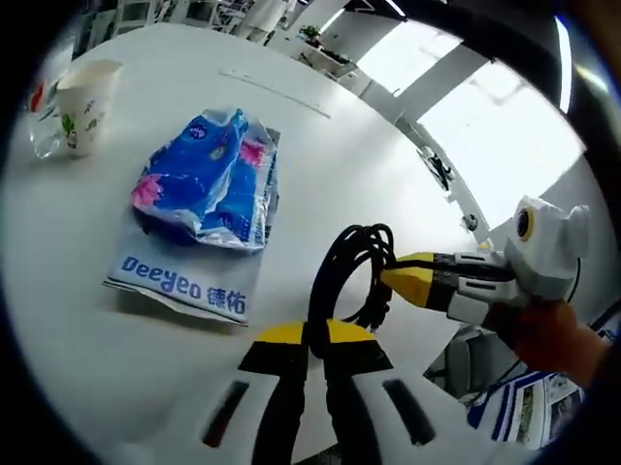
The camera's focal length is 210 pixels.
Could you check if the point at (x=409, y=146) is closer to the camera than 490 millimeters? Nope.
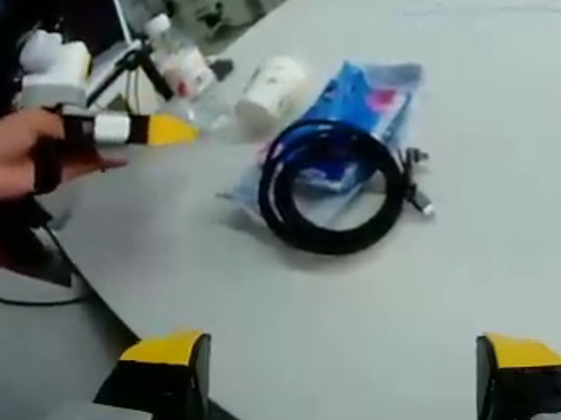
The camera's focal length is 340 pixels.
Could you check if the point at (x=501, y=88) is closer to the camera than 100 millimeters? Nope.
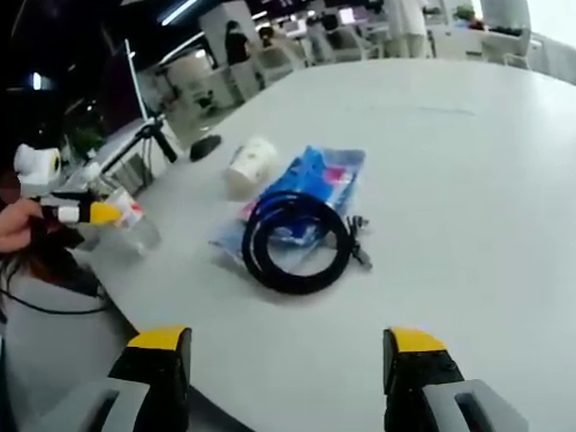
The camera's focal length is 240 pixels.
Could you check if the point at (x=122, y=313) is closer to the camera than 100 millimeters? Nope.
